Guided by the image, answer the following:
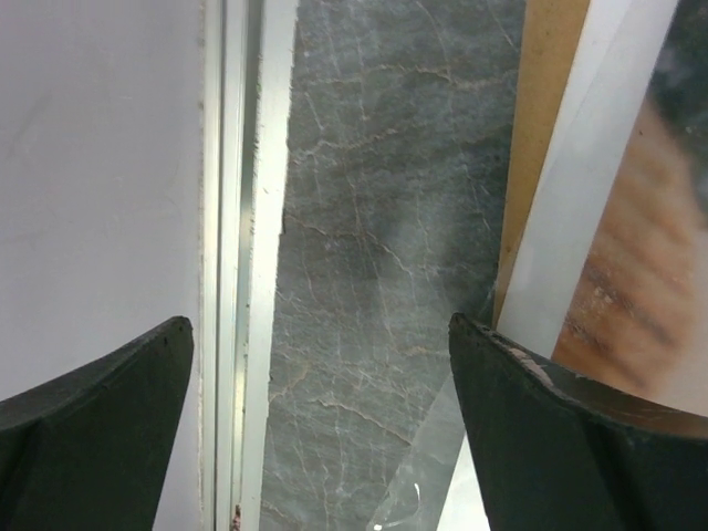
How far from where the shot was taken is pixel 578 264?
13.1 centimetres

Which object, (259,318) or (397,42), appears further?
(259,318)

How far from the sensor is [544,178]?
0.423 feet

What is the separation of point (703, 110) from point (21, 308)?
0.751ft

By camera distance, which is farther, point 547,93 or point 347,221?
point 347,221

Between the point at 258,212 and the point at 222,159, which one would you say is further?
the point at 222,159

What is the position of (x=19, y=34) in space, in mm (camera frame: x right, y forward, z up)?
(-114, 154, 78)

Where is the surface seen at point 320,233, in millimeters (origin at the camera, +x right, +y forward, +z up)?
(-12, 168, 11)

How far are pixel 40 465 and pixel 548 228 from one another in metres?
0.124

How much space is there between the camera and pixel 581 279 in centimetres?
13.2

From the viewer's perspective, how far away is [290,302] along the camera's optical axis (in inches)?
7.23

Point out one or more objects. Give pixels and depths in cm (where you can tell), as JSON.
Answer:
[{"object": "aluminium rail", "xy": [237, 220], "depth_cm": 21.9}, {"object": "clear sheet", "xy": [425, 475]}]

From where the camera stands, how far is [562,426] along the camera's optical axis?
0.082 m

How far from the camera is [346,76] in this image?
0.146 metres

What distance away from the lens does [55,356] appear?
204 millimetres

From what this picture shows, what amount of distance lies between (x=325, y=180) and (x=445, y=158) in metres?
0.041

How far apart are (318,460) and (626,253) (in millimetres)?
144

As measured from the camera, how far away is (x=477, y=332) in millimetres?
127
